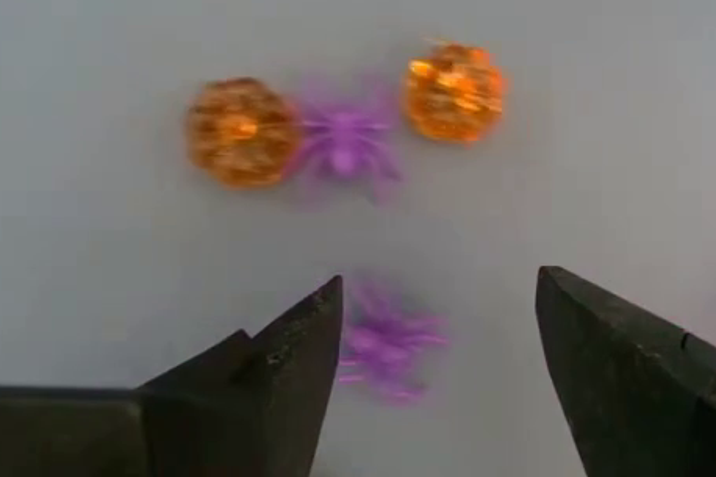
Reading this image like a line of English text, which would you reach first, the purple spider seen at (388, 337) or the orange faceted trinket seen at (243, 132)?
the orange faceted trinket

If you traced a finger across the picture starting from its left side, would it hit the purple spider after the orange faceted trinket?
yes

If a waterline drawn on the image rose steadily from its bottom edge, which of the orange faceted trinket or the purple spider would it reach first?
the purple spider

